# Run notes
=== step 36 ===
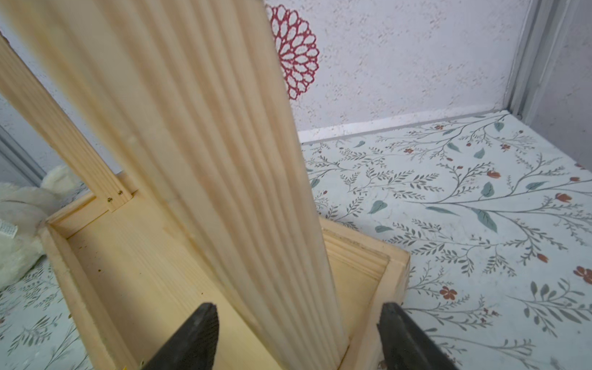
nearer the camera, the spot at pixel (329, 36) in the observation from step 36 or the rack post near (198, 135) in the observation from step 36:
the rack post near (198, 135) in the observation from step 36
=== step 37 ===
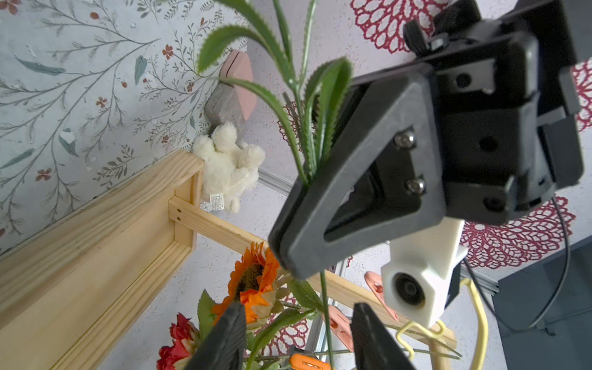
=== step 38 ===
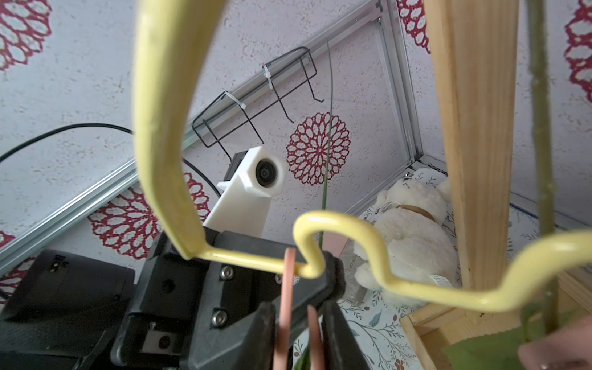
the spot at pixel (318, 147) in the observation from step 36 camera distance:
52 cm
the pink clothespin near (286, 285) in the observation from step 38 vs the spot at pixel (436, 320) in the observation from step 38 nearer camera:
the pink clothespin near (286, 285) in the observation from step 38
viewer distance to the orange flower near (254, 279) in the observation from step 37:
25 cm
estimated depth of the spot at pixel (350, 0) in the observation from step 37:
48 cm
